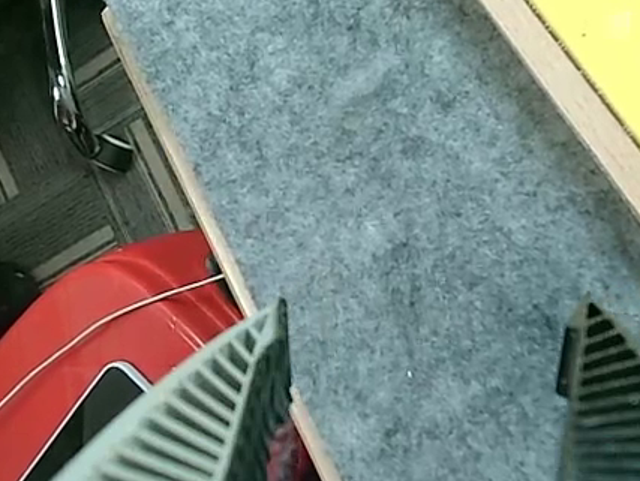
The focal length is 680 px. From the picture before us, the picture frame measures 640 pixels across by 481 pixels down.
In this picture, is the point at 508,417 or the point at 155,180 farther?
the point at 155,180

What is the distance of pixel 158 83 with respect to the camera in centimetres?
20.4

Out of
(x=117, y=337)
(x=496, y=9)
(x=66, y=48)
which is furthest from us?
(x=66, y=48)

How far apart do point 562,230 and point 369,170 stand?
55 mm

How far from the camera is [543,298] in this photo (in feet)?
0.588

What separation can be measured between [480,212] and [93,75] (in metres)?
0.733

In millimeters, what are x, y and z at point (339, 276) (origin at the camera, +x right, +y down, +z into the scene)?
(6, 10, 192)

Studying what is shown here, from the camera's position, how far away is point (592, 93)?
0.168 metres

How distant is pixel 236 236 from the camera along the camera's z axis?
0.651ft

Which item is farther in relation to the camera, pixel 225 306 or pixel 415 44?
pixel 225 306

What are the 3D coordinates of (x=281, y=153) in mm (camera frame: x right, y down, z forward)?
(-11, -25, 196)

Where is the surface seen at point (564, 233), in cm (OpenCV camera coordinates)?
(6.5, -0.2, 17.8)

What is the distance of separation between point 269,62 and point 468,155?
63mm

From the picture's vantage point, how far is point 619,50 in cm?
16.6

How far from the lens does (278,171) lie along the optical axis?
0.643ft

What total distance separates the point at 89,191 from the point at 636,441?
0.804m

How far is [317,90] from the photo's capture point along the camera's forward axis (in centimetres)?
19.4

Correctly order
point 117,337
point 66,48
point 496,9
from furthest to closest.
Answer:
point 66,48 > point 117,337 > point 496,9

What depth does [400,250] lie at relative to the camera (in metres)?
0.188

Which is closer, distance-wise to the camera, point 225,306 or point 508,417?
point 508,417

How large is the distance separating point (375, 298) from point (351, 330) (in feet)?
0.037

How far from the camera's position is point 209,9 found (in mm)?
200

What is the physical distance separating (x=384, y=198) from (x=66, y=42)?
689 mm
